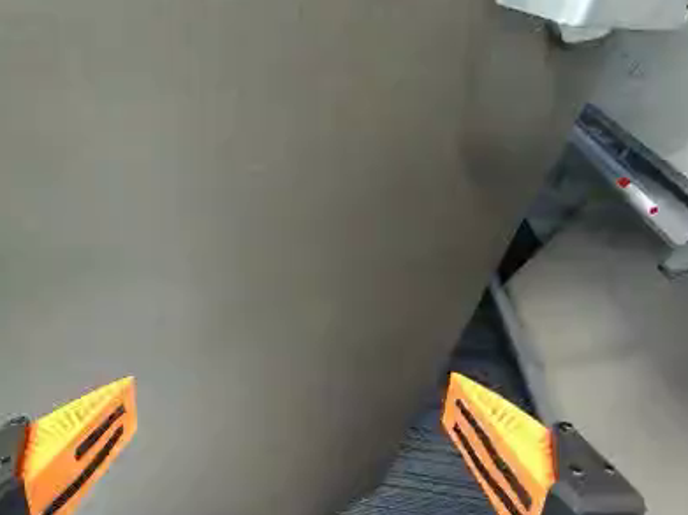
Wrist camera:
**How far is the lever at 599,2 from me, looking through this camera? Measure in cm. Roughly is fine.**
29 centimeters

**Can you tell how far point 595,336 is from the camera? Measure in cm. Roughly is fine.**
119 centimeters

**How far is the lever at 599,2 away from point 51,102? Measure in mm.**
328 millimeters

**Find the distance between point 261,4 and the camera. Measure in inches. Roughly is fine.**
9 inches

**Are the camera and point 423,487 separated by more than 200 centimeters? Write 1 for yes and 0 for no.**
0

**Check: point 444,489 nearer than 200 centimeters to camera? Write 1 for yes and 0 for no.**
1

